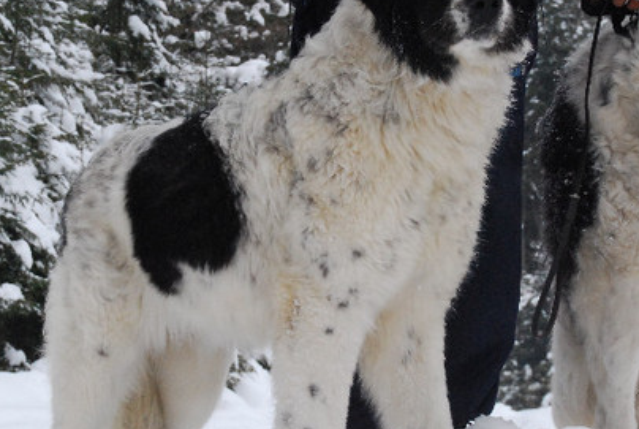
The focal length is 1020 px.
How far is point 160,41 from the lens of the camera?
1463 cm

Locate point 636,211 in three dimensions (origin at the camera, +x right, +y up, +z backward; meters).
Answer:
(1.13, 0.01, -3.68)

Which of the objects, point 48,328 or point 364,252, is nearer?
point 364,252

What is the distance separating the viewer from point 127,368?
355 cm

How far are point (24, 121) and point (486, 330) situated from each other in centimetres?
742

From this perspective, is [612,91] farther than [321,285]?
Yes

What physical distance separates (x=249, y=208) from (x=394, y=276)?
0.51m

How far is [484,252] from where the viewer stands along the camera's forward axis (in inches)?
143

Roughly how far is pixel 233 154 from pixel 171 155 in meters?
0.27

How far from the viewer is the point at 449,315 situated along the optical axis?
3674 mm

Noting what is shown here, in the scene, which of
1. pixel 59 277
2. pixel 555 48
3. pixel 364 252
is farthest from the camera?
pixel 555 48

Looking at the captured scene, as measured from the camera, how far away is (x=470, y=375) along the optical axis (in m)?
3.76

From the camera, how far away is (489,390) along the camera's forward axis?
3882mm

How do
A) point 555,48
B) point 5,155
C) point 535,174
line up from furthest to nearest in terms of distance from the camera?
point 555,48 → point 5,155 → point 535,174

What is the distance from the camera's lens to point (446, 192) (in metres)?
3.07

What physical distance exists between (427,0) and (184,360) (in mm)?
1601

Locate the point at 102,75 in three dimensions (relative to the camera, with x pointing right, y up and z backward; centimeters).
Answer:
(-266, 170, -1247)

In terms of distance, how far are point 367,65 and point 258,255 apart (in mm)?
666

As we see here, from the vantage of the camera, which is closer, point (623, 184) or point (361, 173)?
point (361, 173)

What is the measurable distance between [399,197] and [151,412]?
4.66 ft

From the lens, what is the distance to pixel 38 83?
1110 centimetres

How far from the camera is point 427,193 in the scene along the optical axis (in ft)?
9.94

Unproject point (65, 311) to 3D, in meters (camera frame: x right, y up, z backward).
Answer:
(-0.87, -0.33, -3.47)
